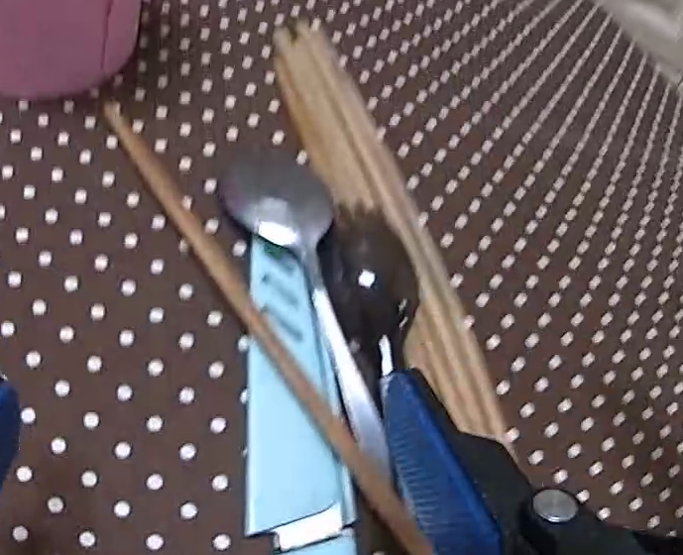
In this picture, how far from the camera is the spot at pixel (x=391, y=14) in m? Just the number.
0.290
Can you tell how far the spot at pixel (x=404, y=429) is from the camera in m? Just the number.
0.112
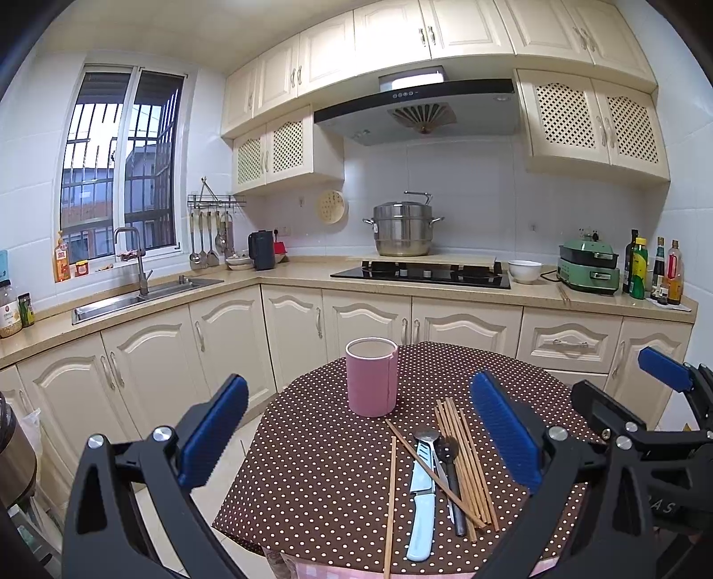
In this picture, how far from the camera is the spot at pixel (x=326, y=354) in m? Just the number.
1.260
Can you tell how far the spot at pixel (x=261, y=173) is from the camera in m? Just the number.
1.563
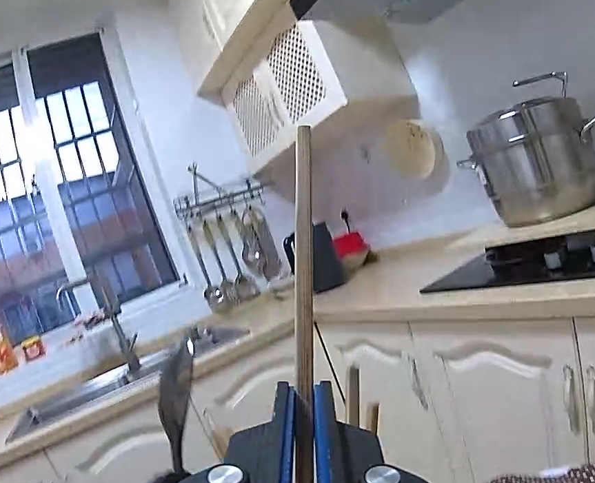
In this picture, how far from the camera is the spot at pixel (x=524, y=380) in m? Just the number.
0.664
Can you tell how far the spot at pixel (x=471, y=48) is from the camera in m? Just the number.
1.143
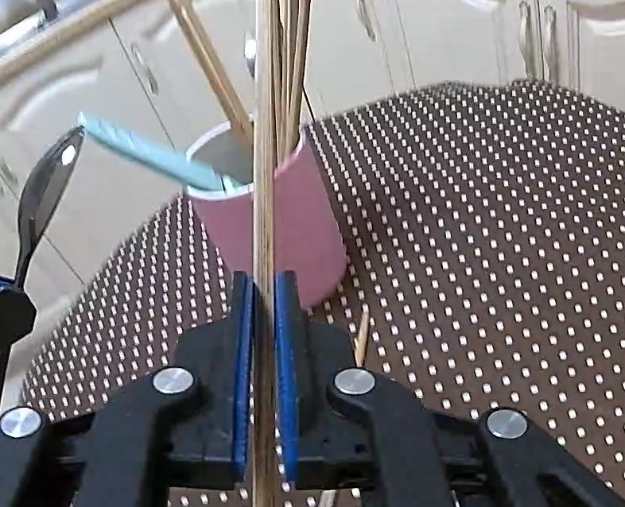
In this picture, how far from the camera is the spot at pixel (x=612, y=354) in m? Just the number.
0.236
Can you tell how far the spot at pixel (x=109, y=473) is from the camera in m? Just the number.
0.060
